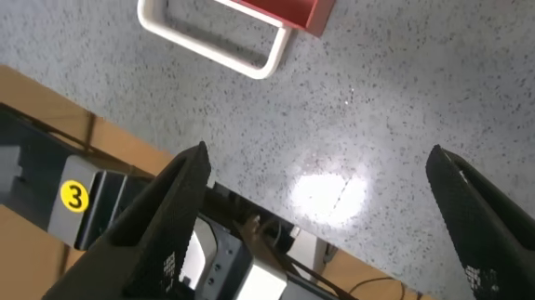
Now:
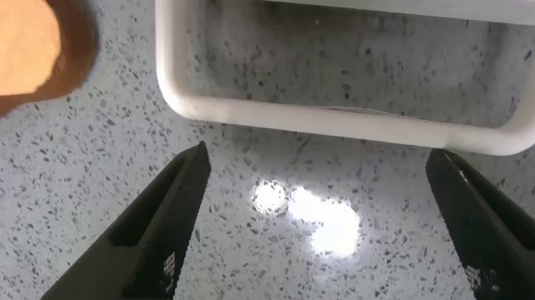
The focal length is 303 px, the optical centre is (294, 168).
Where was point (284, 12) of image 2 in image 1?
out of view
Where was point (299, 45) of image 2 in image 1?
out of view
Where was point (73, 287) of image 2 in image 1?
on the gripper
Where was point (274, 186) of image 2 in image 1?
out of view
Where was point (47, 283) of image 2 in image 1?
[84, 20]
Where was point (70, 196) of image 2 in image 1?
out of view
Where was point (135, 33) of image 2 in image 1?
out of view
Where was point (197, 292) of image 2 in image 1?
[159, 42]
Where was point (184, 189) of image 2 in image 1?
on the gripper
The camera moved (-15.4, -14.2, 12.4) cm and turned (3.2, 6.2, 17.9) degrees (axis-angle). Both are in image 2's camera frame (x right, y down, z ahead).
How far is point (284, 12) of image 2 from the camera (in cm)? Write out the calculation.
In image 1: out of view, so can't triangulate
Depth by eye ≈ 14.7 cm
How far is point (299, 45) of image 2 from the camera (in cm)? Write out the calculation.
In image 1: out of view, so can't triangulate
Depth by eye ≈ 15.1 cm
